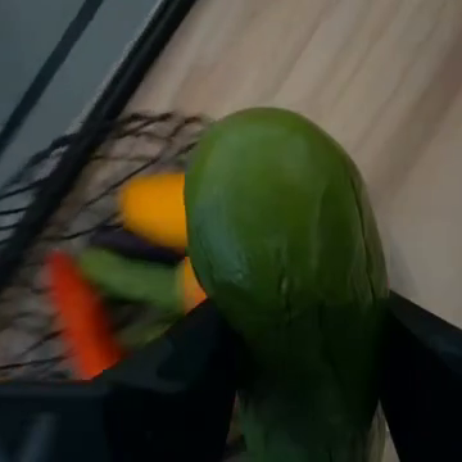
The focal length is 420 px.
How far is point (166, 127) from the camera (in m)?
0.403
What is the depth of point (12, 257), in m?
0.387
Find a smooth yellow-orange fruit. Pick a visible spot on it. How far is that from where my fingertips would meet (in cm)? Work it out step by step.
Where the fingertips would meet: pixel (308, 307), depth: about 11.0 cm
Smooth yellow-orange fruit: pixel (152, 198), depth: about 31.5 cm
Forward = object depth - fingertip depth = 31.5 - 11.0 = 20.5 cm
Right of the fingertips: about -9.9 cm
Down from the fingertips: about -4.7 cm
Straight-line distance = sqrt(forward^2 + right^2 + down^2) = sqrt(20.5^2 + (-9.9)^2 + (-4.7)^2) = 23.2 cm
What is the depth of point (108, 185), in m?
0.401
